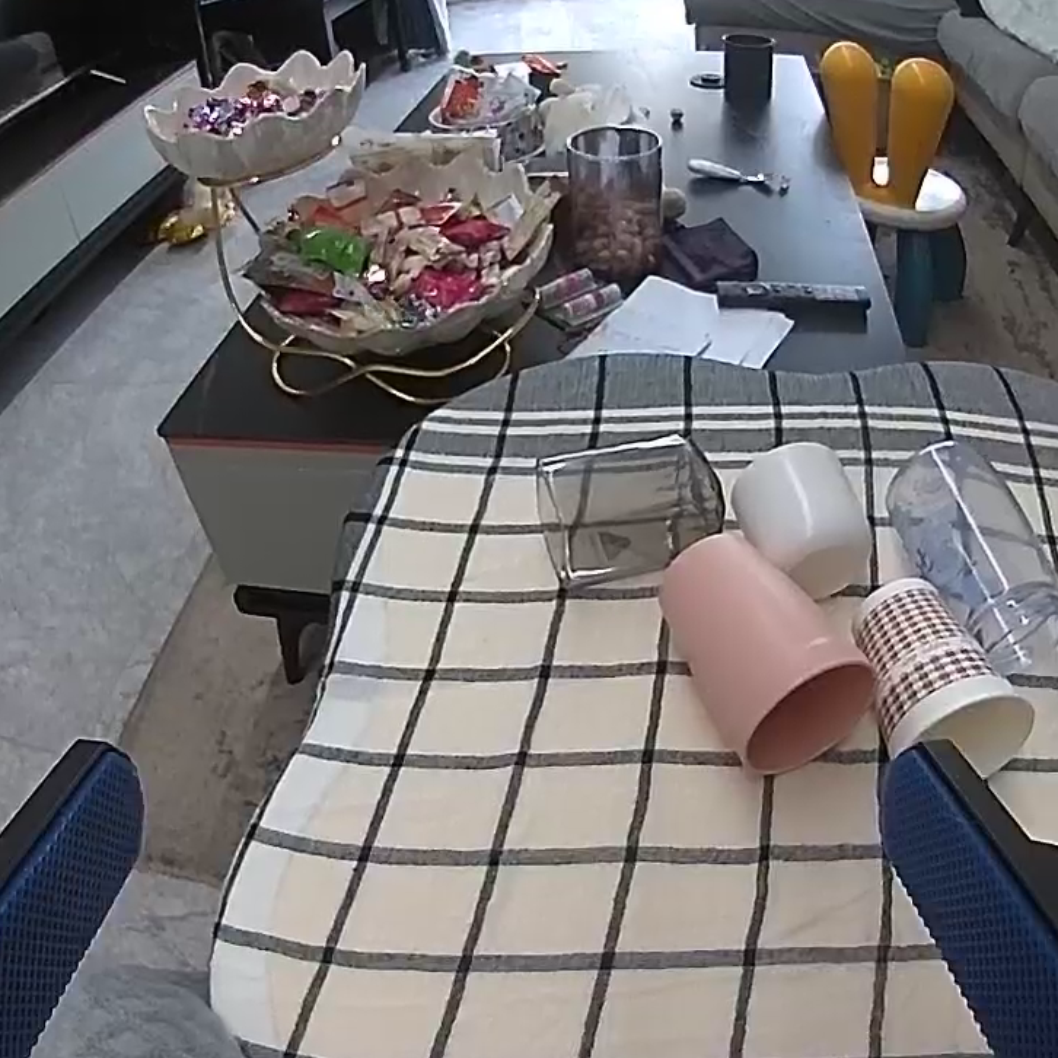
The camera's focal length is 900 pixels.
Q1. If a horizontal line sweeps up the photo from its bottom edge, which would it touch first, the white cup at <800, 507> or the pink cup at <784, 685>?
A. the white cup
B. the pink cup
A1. B

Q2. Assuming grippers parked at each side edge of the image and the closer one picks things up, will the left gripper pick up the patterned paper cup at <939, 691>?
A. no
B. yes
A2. A

